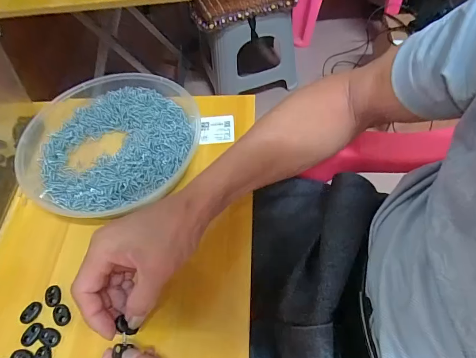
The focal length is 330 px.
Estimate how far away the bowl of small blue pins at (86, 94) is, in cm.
43.2
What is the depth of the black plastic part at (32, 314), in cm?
33.9
